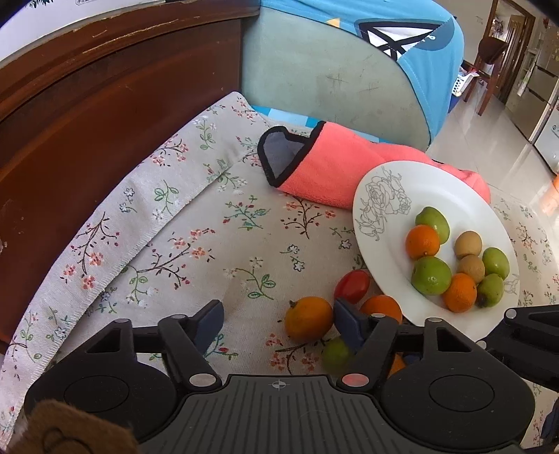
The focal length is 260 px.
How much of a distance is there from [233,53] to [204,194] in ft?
0.72

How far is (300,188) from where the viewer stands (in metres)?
0.23

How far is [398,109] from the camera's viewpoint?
311mm

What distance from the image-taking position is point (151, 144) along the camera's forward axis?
0.719 ft

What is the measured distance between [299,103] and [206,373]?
1.288 ft

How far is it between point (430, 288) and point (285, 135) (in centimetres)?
21.0

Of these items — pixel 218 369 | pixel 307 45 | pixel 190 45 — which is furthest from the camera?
pixel 307 45

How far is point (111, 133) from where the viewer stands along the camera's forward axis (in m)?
0.17

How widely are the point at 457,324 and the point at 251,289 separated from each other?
164mm

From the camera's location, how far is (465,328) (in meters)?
0.16

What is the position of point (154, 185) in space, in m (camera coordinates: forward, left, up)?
(0.205, 0.109, 0.048)

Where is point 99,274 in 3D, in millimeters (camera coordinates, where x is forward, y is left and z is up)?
(156, 132, -24)

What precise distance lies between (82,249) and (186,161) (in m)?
0.12

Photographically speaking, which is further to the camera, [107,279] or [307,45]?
[307,45]

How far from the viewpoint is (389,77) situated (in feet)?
0.92

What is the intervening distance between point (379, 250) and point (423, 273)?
4.0cm

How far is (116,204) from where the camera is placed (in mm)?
178

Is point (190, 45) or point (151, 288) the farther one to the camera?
point (190, 45)

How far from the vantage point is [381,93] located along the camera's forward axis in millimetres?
304

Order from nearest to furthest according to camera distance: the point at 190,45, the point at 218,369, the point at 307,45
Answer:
the point at 218,369 → the point at 190,45 → the point at 307,45

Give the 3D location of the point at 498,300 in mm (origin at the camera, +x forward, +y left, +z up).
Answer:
(163, -190, -51)

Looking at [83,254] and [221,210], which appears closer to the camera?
[83,254]

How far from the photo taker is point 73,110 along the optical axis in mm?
120
